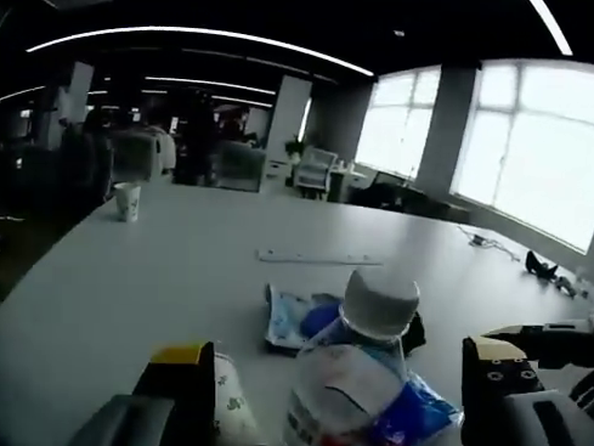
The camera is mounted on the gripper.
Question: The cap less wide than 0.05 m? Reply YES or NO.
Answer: YES

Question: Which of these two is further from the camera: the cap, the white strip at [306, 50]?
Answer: The white strip

